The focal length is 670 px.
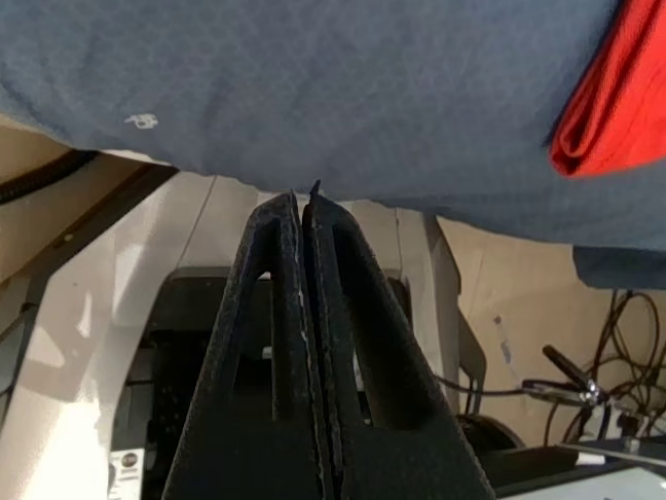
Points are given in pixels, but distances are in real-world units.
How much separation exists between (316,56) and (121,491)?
472mm

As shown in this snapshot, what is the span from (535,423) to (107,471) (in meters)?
0.82

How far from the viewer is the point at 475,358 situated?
777 mm

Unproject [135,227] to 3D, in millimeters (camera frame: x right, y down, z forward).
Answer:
(-156, -17, 508)

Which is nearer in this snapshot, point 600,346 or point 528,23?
point 528,23

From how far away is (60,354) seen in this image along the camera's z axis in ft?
1.61

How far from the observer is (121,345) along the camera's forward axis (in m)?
0.51

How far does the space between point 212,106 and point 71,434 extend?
0.35 m

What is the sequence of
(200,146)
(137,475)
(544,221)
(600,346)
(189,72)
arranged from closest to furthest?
(189,72)
(200,146)
(544,221)
(137,475)
(600,346)

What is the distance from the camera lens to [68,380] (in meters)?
0.50

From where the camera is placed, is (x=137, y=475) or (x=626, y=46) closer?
(x=626, y=46)

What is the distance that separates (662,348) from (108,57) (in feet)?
4.38

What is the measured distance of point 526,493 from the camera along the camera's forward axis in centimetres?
38.2

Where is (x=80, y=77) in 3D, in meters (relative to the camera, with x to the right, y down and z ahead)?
(-0.089, -0.061, 0.224)

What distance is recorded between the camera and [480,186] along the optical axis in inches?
14.06

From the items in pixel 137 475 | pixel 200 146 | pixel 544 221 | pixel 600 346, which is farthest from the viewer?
pixel 600 346

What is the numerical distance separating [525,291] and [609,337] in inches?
9.68

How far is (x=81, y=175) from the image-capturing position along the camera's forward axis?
2.273 ft

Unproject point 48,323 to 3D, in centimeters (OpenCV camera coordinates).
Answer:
(-21.8, 5.7, 48.8)

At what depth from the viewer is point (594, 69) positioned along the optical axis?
0.944 feet

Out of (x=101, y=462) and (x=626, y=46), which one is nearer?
(x=626, y=46)

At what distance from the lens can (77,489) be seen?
51.4cm

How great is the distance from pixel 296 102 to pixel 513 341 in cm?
91.7
